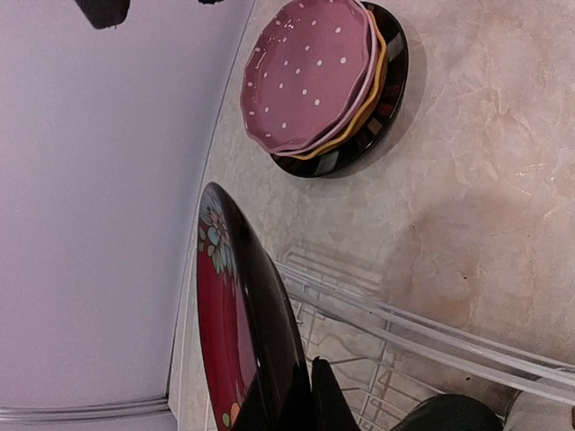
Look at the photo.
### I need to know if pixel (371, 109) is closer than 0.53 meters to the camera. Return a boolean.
True

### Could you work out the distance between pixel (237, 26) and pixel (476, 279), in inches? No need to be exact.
I'd say 25 inches.

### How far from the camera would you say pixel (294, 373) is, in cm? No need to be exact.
8 centimeters.

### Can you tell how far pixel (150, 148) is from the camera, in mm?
Roughly 555 millimeters from the viewpoint.

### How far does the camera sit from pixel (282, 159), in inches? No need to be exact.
It's 15 inches away.

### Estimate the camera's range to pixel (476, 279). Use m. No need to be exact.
The depth is 0.22 meters.

